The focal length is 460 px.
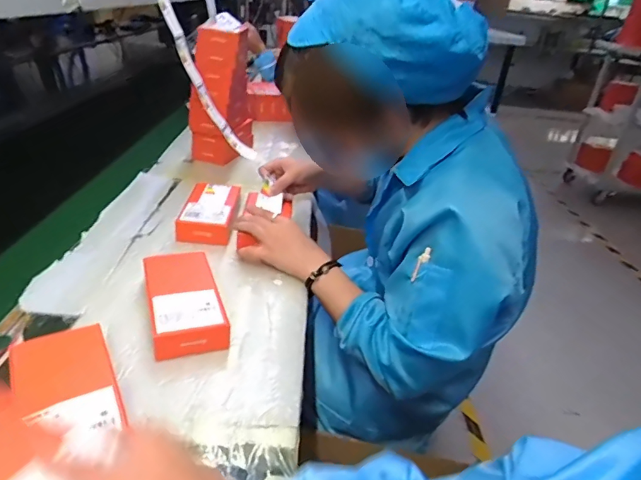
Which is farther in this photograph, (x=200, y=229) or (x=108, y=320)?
(x=200, y=229)

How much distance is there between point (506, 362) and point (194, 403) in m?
2.023

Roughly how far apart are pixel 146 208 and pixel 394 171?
54.1 centimetres

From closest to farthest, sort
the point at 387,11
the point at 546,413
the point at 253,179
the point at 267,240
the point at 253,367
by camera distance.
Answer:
the point at 387,11 → the point at 253,367 → the point at 267,240 → the point at 253,179 → the point at 546,413

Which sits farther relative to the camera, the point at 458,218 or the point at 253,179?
the point at 253,179

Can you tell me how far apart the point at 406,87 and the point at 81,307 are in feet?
1.785

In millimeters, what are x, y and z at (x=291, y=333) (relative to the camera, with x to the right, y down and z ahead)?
(-42, 135, 656)

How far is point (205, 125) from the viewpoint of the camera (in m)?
1.178

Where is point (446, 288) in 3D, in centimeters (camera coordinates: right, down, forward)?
(16.0, 6.2, 57.7)

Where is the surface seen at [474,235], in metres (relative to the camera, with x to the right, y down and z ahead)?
(0.189, -0.005, 0.560)

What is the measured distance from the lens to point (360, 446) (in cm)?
77.9

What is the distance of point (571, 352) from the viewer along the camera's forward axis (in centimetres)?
208.5

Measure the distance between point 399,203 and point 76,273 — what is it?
0.515 m

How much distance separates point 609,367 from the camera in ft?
6.602

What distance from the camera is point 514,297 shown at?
575 millimetres

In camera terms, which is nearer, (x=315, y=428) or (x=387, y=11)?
(x=387, y=11)

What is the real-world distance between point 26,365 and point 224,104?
79.9 cm

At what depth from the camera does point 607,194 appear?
2.493m

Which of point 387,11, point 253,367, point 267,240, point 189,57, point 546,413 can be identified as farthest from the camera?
point 546,413

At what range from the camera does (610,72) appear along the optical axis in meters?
2.115

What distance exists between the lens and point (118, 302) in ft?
2.202

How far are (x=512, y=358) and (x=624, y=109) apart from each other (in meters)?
1.322

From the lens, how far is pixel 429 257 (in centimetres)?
60.1
